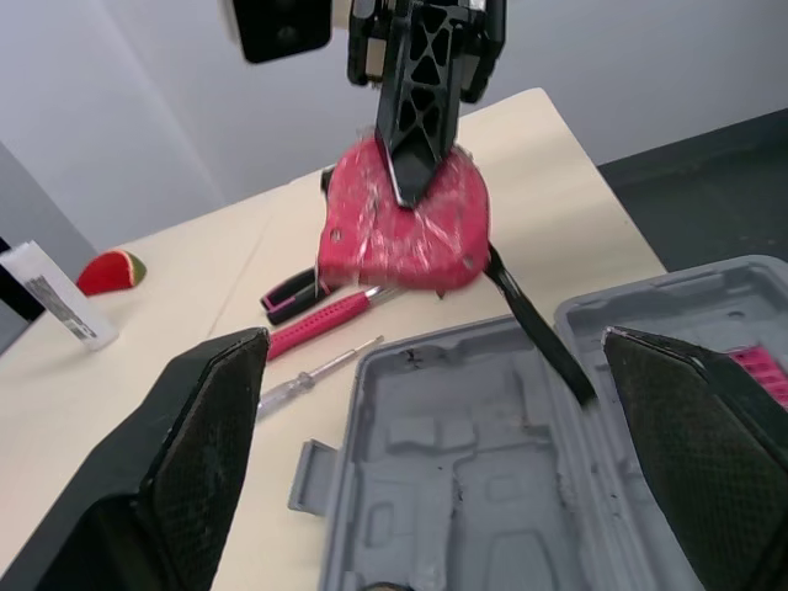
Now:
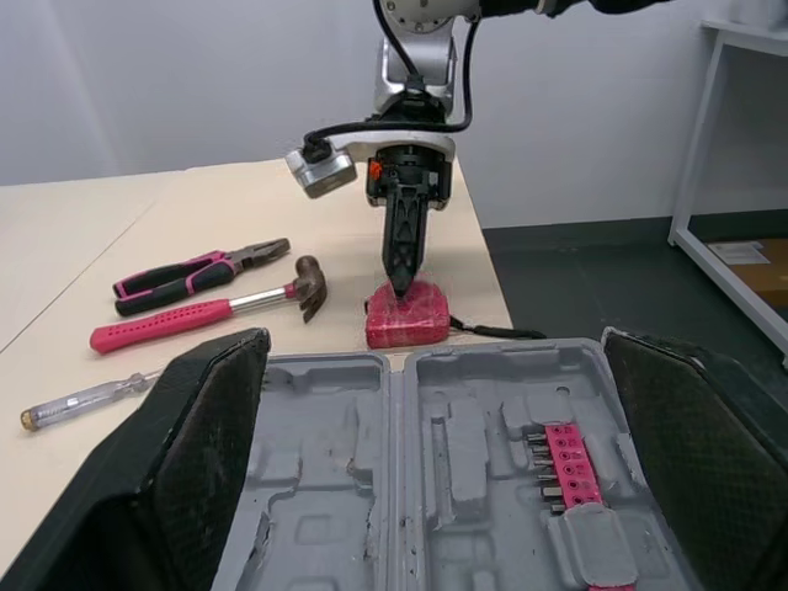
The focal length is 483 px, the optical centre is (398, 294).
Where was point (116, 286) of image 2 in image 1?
[262, 300]
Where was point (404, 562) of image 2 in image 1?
[606, 506]
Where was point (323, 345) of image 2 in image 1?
[464, 316]
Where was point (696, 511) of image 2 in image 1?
on the gripper
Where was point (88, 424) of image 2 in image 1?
[273, 422]
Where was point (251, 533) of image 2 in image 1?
[446, 497]
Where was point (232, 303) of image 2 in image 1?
[367, 294]
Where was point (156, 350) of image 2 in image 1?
[313, 349]
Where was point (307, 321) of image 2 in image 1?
[442, 297]
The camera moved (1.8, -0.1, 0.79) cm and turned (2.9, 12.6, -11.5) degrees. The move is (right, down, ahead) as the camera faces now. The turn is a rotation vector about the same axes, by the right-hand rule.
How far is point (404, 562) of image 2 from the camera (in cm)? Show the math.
In image 1: (606, 506)
Lens distortion: small
Corrected for the turn = (606, 506) rotated by (-2.9, -12.6, 11.5) degrees = (447, 549)
Parallax in x = 447 − 404 = 43 px
Pixels from centre = 447 − 398 = 49 px
Depth = (focal length × move right − pixels from centre × move ahead) / parallax = (483 × 1.8 − 49 × 0.79) / 43 = (869.4 − 38.71) / 43 = 830.69 / 43 = 19.3 cm
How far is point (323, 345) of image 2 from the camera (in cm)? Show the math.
In image 1: (464, 316)
Lens distortion: small
Corrected for the turn = (464, 316) rotated by (-2.9, -12.6, 11.5) degrees = (350, 342)
Parallax in x = 350 − 323 = 27 px
Pixels from centre = 350 − 398 = -48 px
Depth = (focal length × move right − pixels from centre × move ahead) / parallax = (483 × 1.8 − (-48) × 0.79) / 27 = (869.4 − (-37.92)) / 27 = 907.32 / 27 = 33.6 cm
